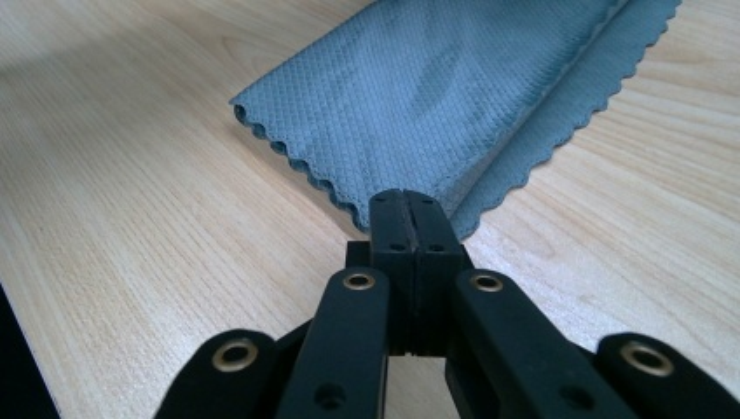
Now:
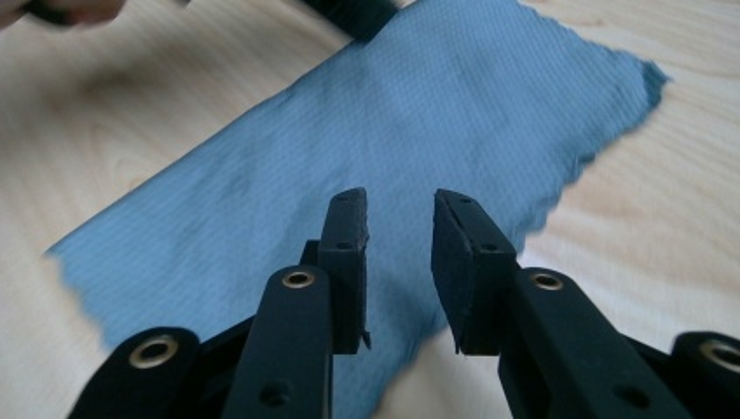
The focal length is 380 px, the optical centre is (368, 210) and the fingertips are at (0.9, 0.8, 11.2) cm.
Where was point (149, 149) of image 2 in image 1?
[276, 48]
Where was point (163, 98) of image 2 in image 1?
[276, 16]
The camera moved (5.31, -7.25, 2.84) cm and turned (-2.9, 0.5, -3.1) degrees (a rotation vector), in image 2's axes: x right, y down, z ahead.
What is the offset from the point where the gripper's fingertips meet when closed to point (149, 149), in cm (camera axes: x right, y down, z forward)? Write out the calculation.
Same point in image 1: (276, 48)
Lens distortion: small
Corrected for the turn = (276, 48) rotated by (2.9, -0.5, 3.1) degrees = (280, 19)
Disparity in x = 280 − 149 = 131 px
Pixels from centre = 280 − 368 = -88 px
Depth = (focal length × move right − pixels from centre × move ahead) / disparity = (380 × 5.31 − (-88) × 2.84) / 131 = (2017.8 − (-249.92)) / 131 = 2267.72 / 131 = 17.3 cm
Right of the camera = (x − centre x) × depth / focal length = (149 − 368) × 17.3 / 380 = -10.0 cm
Down from the camera = (y − centre y) × depth / focal length = (149 − 210) × 17.3 / 380 = -2.8 cm
Offset = (right, down, depth) − fingertips = (-10.0, -2.8, 17.3) − (0.9, 0.8, 11.2) = (-10.9, -3.6, 6.1) cm
Between the fingers? no
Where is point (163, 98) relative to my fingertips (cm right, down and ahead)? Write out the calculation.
Same point in image 1: (276, 16)
Lens distortion: small
Corrected for the turn = (276, 16) rotated by (2.9, -0.5, 3.1) degrees = (281, -14)
Disparity in x = 281 − 163 = 118 px
Pixels from centre = 281 − 368 = -87 px
Depth = (focal length × move right − pixels from centre × move ahead) / disparity = (380 × 5.31 − (-87) × 2.84) / 118 = (2017.8 − (-247.08)) / 118 = 2264.88 / 118 = 19.2 cm
Right of the camera = (x − centre x) × depth / focal length = (163 − 368) × 19.2 / 380 = -10.4 cm
Down from the camera = (y − centre y) × depth / focal length = (98 − 210) × 19.2 / 380 = -5.7 cm
Offset = (right, down, depth) − fingertips = (-10.4, -5.7, 19.2) − (0.9, 0.8, 11.2) = (-11.3, -6.5, 8.0) cm
Between the fingers? no
